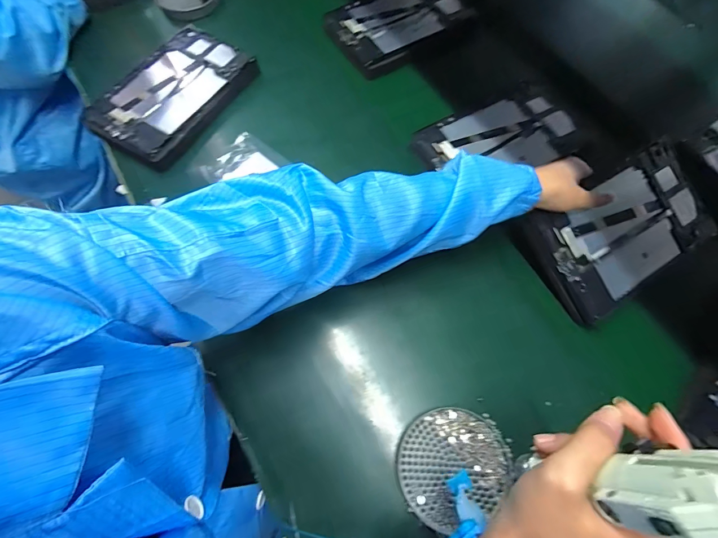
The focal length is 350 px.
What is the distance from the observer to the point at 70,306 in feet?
0.637

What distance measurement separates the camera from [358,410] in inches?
15.66

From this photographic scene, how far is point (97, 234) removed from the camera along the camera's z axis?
21.0cm

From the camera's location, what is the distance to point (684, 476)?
0.157 m

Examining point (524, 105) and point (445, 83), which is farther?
point (445, 83)

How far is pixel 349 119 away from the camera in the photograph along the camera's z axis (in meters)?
0.601

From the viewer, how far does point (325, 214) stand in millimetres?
325

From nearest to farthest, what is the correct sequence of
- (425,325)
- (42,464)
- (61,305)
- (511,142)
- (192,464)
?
1. (42,464)
2. (61,305)
3. (192,464)
4. (425,325)
5. (511,142)

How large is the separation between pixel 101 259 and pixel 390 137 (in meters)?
0.472

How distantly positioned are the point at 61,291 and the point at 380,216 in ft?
0.809

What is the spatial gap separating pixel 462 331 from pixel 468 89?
0.466 meters

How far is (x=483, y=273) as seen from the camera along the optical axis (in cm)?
46.4

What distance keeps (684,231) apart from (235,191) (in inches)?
21.89

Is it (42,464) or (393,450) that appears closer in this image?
(42,464)

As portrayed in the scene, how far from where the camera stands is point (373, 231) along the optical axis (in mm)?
335

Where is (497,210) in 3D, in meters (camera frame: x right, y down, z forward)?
(0.149, -0.064, 0.379)

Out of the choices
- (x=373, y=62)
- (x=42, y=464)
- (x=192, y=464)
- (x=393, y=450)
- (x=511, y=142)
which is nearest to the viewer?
(x=42, y=464)

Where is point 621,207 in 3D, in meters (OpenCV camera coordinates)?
(0.336, -0.079, 0.450)

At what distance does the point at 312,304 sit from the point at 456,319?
0.186 metres

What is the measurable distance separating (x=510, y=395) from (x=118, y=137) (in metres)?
0.637

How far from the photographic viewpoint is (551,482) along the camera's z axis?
0.206 m

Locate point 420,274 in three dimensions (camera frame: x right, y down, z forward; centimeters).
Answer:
(8.0, 0.7, 46.0)

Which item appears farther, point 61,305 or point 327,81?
point 327,81
